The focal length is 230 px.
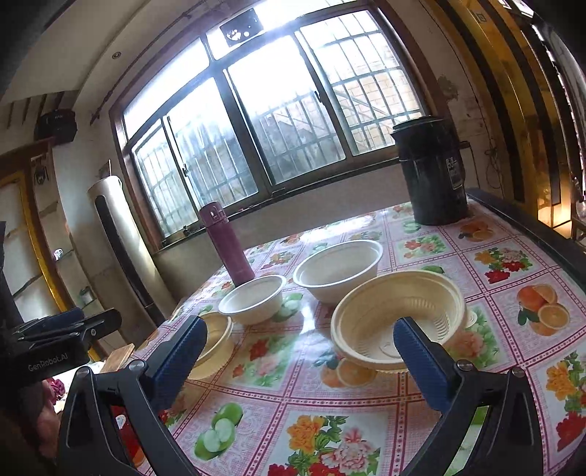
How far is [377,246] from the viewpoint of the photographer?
35.1 centimetres

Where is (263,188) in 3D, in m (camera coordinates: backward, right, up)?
(-1.557, -0.252, 0.453)

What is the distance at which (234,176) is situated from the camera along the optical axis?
1.642 meters

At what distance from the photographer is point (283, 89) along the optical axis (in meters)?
1.306

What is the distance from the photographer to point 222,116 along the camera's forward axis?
4.676ft

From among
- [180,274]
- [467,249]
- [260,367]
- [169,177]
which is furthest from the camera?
[180,274]

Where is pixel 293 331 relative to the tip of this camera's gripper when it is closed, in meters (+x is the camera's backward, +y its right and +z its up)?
(-0.190, -0.009, -0.081)

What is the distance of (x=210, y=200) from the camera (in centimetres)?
178.1

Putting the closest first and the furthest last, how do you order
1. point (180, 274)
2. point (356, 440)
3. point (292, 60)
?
point (356, 440) < point (292, 60) < point (180, 274)

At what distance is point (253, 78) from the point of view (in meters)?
1.266

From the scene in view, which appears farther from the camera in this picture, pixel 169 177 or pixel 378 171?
pixel 169 177

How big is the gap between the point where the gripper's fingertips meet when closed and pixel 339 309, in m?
0.136

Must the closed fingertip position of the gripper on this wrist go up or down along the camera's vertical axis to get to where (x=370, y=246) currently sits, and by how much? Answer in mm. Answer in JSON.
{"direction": "up", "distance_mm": 47}

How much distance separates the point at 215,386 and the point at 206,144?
5.893 feet

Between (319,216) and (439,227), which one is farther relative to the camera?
(319,216)

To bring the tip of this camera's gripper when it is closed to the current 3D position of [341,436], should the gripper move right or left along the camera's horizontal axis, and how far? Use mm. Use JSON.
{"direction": "right", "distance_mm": 36}

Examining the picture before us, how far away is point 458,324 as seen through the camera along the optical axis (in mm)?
151

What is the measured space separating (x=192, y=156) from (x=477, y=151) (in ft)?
6.964

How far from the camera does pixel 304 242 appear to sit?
27.35 inches

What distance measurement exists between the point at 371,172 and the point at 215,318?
1170 millimetres

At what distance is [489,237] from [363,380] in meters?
0.346

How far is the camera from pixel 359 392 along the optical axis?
0.611 ft

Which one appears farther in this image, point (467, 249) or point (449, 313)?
point (467, 249)

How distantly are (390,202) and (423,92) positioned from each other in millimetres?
779

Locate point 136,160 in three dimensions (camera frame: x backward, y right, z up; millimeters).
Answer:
(-1735, -1678, 949)

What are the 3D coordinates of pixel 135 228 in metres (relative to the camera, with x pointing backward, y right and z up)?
(-1.661, -1.499, 0.219)

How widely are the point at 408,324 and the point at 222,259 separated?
53.1 cm
